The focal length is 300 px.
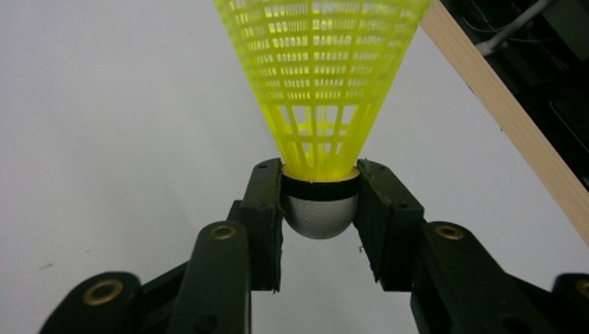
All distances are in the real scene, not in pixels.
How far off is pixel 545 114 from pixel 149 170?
1009mm

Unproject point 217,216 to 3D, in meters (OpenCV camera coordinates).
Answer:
(-0.050, 0.033, 0.197)

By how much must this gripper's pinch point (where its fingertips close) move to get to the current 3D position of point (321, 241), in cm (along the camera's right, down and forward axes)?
(1.1, 4.6, 10.0)

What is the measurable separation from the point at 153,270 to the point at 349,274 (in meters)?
0.126

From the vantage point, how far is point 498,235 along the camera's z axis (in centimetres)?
26.0

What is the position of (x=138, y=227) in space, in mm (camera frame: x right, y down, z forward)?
(-94, 37, 181)

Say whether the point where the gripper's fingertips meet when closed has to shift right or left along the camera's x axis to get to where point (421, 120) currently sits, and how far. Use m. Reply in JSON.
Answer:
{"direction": "right", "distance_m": 0.110}

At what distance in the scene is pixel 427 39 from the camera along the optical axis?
0.324m

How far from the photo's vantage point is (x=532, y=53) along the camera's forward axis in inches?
60.23

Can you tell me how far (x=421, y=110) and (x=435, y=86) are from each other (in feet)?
0.125

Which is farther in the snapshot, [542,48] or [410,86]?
[542,48]

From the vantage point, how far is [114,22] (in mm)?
224

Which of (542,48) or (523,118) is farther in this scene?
(542,48)

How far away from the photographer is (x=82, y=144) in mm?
189

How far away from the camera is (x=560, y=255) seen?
274 millimetres

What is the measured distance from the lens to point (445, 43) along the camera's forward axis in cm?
36.7

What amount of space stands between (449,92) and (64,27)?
33.3 cm

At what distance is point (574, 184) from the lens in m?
0.342

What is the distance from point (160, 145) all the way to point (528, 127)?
1.310ft

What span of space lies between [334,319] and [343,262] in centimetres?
3.7

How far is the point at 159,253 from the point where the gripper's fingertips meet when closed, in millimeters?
121

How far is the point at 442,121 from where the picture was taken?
0.942ft

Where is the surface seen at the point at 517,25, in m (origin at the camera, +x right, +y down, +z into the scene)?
(0.960, -0.604, 1.287)

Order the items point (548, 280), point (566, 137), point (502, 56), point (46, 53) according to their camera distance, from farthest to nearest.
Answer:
1. point (502, 56)
2. point (566, 137)
3. point (548, 280)
4. point (46, 53)

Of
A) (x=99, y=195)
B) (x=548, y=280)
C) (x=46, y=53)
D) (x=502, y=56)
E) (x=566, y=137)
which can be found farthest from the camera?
(x=502, y=56)

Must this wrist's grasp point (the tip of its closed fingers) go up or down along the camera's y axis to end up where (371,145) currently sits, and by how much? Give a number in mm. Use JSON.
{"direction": "up", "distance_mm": 24}

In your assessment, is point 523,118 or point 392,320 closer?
point 392,320
